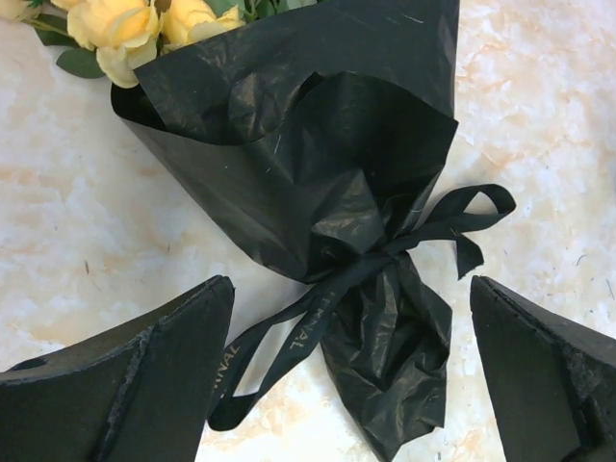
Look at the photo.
Judging by eye, the point at 607,174 is 0.449 m from the camera.
Of the point at 64,392 and the point at 219,411, the more remote from the camera is the point at 219,411.
The camera sees the point at 312,262 at a depth of 0.288 m.
The real-world distance between the point at 64,392 and the point at 312,262 is approximately 0.225 m.
The depth of the point at 68,411 is 0.068 m.
The distance from the camera to the point at 176,249 comes out to 0.328 m.
The estimated depth of the point at 104,298 from the camera is 0.313 m.
The Euclidean distance from the point at 607,174 to the point at 176,249 measures 0.471 m.
